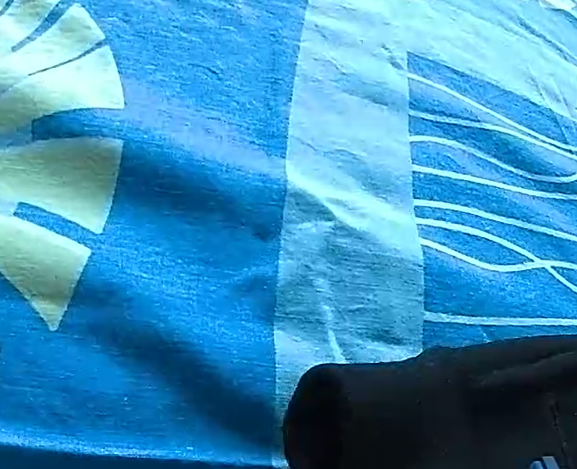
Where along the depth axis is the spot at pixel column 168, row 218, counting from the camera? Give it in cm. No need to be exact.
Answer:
13 centimetres
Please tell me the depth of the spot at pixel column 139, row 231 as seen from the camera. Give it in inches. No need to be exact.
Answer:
5 inches
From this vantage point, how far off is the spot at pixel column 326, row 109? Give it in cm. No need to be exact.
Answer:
16 centimetres
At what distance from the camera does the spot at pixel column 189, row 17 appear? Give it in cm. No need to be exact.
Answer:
16 centimetres
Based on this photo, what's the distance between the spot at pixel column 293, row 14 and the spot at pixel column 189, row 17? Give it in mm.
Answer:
37 millimetres
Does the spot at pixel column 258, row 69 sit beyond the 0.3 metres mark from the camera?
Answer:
no
